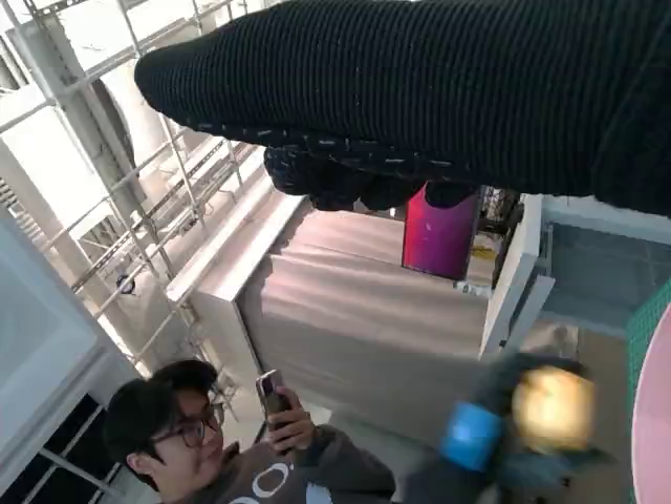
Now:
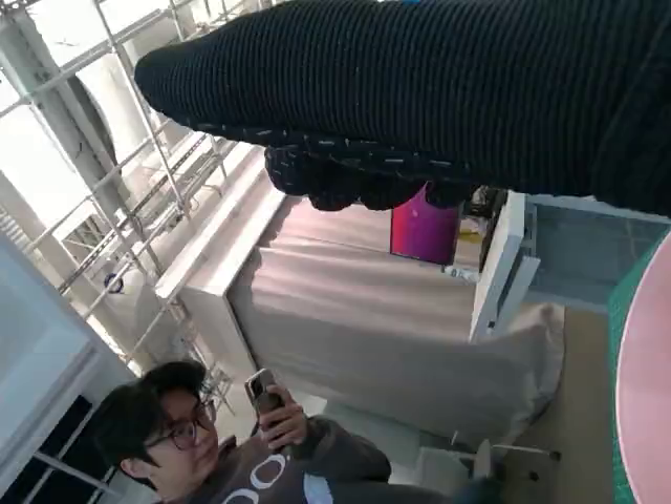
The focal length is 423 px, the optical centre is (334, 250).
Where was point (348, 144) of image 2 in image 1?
on the gripper
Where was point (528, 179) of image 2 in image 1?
on the gripper
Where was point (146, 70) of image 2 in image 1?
on the gripper
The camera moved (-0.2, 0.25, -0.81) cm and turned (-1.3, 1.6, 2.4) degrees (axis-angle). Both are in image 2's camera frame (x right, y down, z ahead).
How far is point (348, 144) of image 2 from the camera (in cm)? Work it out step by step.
Match in image 1: it moves with the camera, so can't triangulate
Estimated depth ≈ 7.5 cm
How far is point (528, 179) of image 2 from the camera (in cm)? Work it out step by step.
Match in image 1: it moves with the camera, so can't triangulate
Estimated depth ≈ 6.7 cm
